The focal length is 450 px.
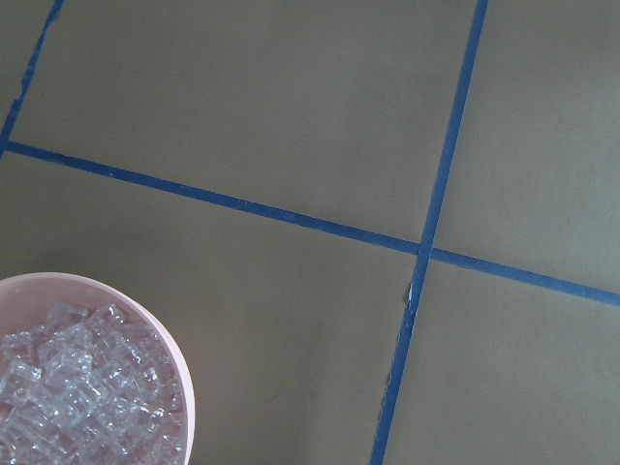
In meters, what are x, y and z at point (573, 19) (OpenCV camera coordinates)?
(0.246, -0.198, 0.417)

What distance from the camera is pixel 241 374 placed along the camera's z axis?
37.6 cm

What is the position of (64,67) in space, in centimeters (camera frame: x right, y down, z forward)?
(-23.8, -15.8, 43.1)

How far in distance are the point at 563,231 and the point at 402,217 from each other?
5.41 inches

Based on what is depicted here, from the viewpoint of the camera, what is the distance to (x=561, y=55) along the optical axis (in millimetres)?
412

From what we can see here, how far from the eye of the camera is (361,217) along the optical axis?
1.292 feet

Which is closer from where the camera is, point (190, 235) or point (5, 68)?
point (190, 235)

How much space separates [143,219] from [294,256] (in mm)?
140

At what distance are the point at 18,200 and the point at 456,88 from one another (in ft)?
1.359

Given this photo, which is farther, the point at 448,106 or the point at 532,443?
the point at 448,106

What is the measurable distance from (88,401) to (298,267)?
0.187 m

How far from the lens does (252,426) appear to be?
1.209 ft

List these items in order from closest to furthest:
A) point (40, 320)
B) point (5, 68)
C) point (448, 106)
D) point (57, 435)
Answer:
1. point (57, 435)
2. point (40, 320)
3. point (448, 106)
4. point (5, 68)

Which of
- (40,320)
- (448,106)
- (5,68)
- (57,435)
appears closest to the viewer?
(57,435)

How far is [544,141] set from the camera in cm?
39.8

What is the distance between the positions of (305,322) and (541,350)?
19.6cm

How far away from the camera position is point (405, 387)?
1.209ft

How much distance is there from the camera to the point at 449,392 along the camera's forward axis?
1.203 feet

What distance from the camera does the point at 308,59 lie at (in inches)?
16.59

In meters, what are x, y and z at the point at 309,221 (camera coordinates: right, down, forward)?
(-0.001, -0.009, 0.395)

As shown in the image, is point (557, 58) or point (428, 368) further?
point (557, 58)

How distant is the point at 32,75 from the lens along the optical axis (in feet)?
1.415

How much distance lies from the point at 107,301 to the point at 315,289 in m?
0.165
